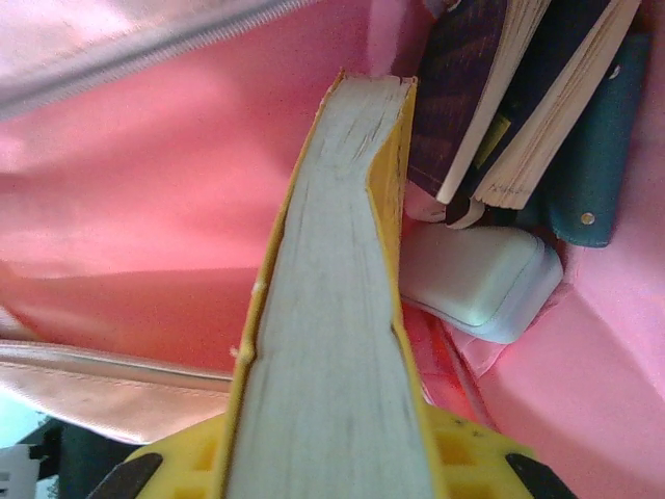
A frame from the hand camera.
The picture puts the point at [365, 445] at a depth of 5.4 centimetres.
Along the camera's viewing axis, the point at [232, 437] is 5.5 centimetres out.
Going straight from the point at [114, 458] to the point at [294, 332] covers 32.5 centimetres.
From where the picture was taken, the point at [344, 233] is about 7.9 centimetres away.
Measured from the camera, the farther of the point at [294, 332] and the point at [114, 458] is the point at [114, 458].
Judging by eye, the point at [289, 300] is 6.9 centimetres from the camera.
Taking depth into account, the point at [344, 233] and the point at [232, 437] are 4.1 centimetres apart.
